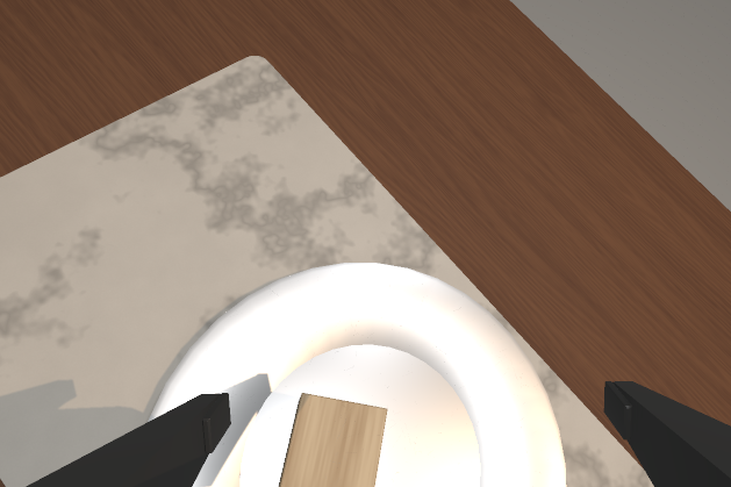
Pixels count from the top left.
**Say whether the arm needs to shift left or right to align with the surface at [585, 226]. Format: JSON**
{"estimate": "right"}

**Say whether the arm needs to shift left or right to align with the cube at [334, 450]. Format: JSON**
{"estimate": "left"}

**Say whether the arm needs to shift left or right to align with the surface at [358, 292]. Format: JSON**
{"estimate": "left"}

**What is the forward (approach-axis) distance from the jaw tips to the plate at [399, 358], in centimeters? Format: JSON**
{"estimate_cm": 19.6}

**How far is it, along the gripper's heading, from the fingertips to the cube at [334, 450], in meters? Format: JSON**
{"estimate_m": 0.119}

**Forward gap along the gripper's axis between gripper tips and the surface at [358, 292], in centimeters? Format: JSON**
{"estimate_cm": 20.6}

